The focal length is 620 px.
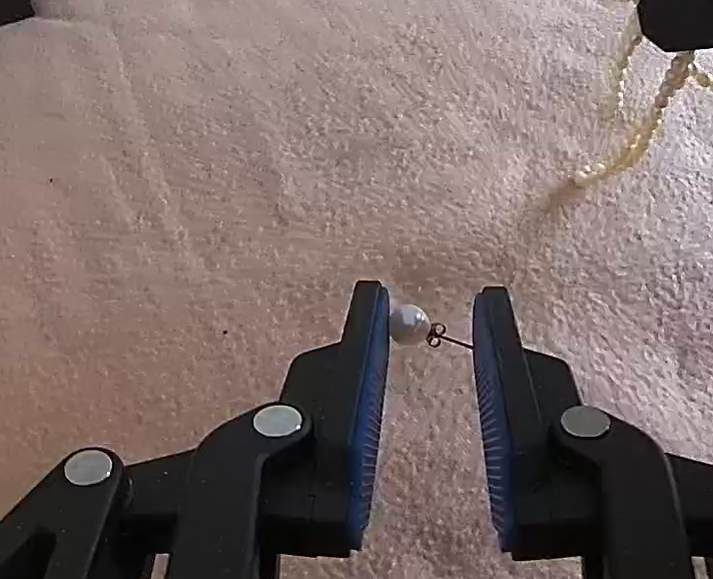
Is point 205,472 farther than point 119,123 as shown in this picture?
No

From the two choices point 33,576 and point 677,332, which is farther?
point 677,332

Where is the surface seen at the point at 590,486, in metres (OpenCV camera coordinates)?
(0.030, 0.027, 0.075)

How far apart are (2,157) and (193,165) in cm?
8.2

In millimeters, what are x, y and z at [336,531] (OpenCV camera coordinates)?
(-3, 32, 76)

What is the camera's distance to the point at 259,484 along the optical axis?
0.075m

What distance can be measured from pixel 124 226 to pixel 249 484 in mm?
143

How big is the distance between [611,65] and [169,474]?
0.237 meters

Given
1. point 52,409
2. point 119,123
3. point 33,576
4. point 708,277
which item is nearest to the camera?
point 33,576

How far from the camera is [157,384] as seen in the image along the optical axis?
168 mm

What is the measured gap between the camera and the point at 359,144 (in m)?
0.213

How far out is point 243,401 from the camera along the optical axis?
0.543 feet

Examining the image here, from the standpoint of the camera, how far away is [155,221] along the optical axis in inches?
7.71

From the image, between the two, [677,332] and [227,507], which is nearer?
[227,507]

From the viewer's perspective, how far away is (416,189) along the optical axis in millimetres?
202

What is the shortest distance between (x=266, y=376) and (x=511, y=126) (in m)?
0.127

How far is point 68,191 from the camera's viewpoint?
7.96 inches

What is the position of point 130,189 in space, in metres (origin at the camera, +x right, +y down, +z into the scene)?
(-0.079, -0.031, 0.202)

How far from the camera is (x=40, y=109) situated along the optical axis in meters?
0.223

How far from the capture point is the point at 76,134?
0.216m

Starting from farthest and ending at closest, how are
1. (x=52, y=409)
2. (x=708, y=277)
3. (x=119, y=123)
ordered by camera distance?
(x=119, y=123) → (x=708, y=277) → (x=52, y=409)
